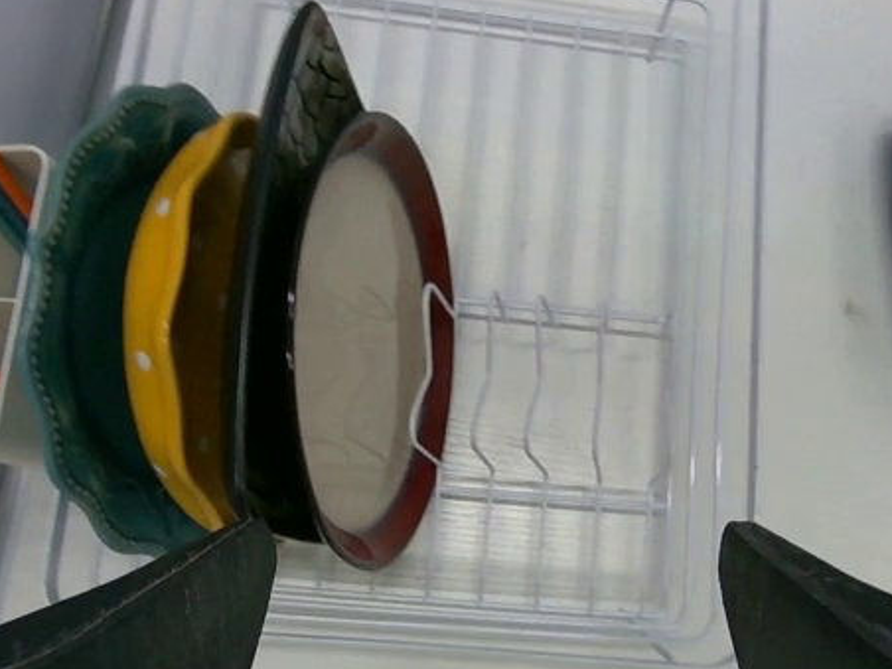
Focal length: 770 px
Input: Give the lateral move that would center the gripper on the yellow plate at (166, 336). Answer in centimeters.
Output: left by 11.5 centimeters
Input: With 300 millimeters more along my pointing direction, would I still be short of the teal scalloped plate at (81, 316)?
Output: nope
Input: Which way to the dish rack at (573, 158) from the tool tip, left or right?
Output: right
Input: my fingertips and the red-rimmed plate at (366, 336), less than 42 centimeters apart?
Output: yep
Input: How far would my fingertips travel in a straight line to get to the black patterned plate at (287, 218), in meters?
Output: approx. 0.163 meters
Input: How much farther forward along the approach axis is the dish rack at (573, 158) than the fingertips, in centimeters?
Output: approx. 37.5 centimeters
